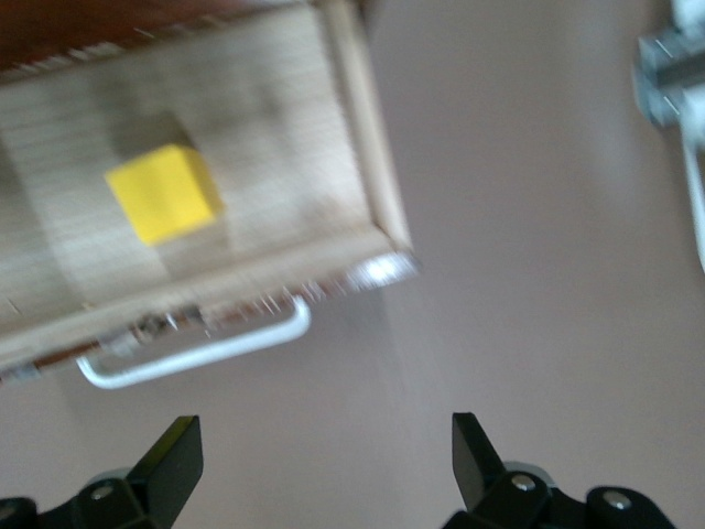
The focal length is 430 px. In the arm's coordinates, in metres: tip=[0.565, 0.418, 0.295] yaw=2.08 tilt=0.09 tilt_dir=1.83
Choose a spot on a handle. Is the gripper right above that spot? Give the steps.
Handle: pixel (199, 354)
Spot straight below the gripper: (318, 285)
Offset right in the picture ~ -0.087 m
Offset up in the picture ~ -0.020 m
Picture right, in the arm's axes = (cos(yaw), sin(yaw)) = (cos(2.08), sin(2.08)) = (-0.487, 0.873)
Picture up, in the arm's axes = (-sin(yaw), cos(yaw)) = (-0.873, -0.487)
Move = offset right * picture right + offset up * picture up = -0.087 * (-0.487, 0.873) + (-0.020) * (-0.873, -0.487) = (0.060, -0.066) m
Goal = tip + move = (0.565, 0.418) + (0.060, -0.066) = (0.625, 0.352) m
Length of the move = sqrt(0.060**2 + (-0.066)**2) = 0.089 m
Lined up (within 0.02 m)? 0.089 >= 0.02, so no
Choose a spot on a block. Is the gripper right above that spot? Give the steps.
Block: pixel (163, 193)
Spot straight below the gripper: (318, 285)
Offset right in the picture ~ -0.097 m
Offset up in the picture ~ 0.093 m
Picture right, in the arm's axes = (cos(yaw), sin(yaw)) = (cos(2.08), sin(2.08)) = (-0.487, 0.873)
Picture up, in the arm's axes = (-sin(yaw), cos(yaw)) = (-0.873, -0.487)
Move = offset right * picture right + offset up * picture up = -0.097 * (-0.487, 0.873) + 0.093 * (-0.873, -0.487) = (-0.034, -0.130) m
Goal = tip + move = (0.565, 0.418) + (-0.034, -0.130) = (0.531, 0.288) m
Length of the move = sqrt((-0.034)**2 + (-0.130)**2) = 0.134 m
Lined up (within 0.02 m)? 0.134 >= 0.02, so no
